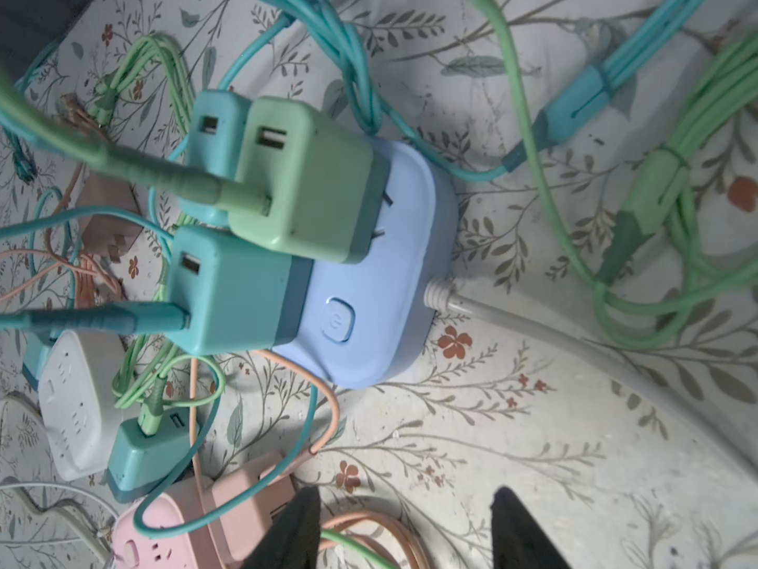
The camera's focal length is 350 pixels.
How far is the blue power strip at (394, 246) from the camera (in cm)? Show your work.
Real span ≈ 9.1 cm
Opposite edges: (332, 382), (432, 165)
Span in the image = √((432 - 332)² + (382 - 165)²) = 239 px
Distance from the camera = focal length · real span / span in the image = 350 · 9.1 / 239 = 13.3 cm
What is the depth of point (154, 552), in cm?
21.8
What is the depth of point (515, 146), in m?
0.135
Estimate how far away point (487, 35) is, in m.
0.149
